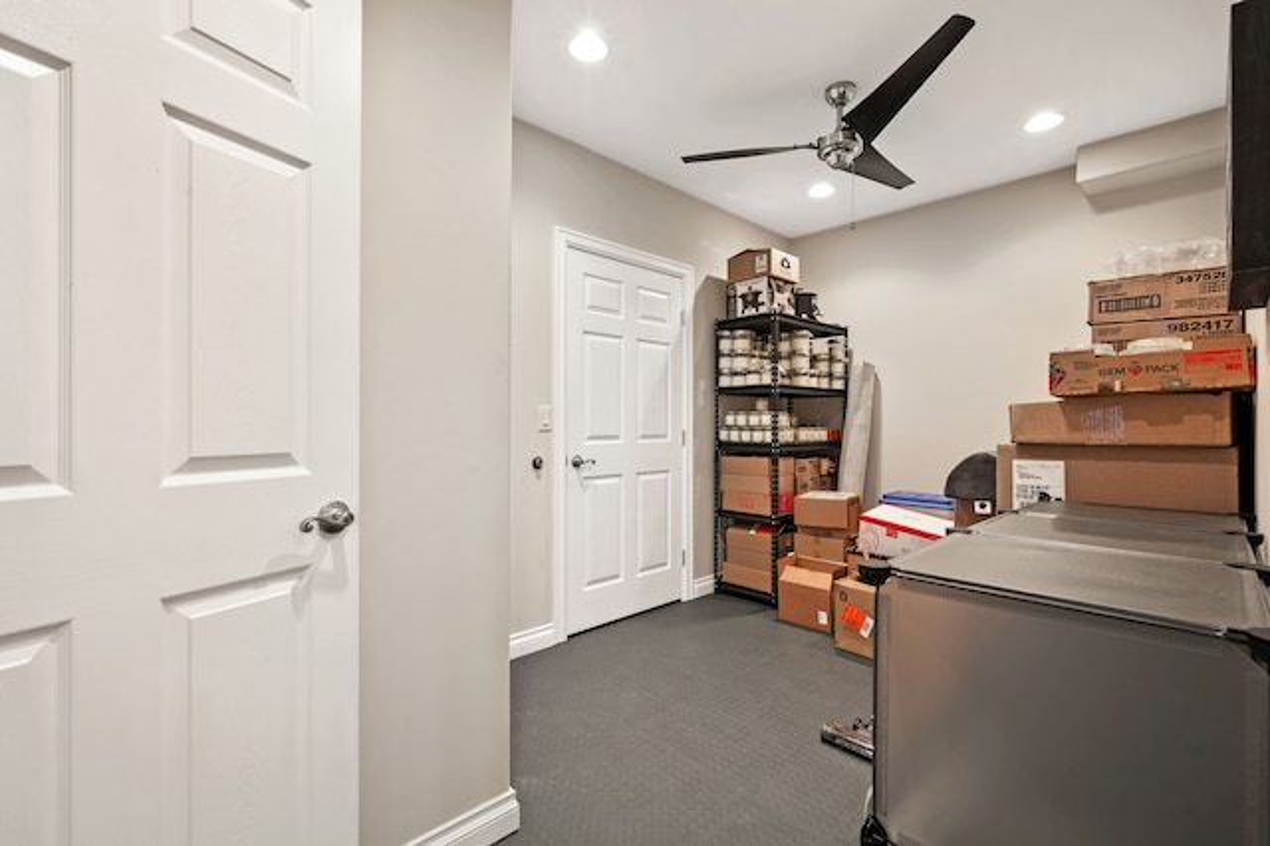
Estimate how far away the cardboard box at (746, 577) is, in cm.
372.9
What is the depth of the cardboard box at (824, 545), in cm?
339.0
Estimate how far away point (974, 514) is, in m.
2.838
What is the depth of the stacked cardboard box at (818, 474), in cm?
395.2
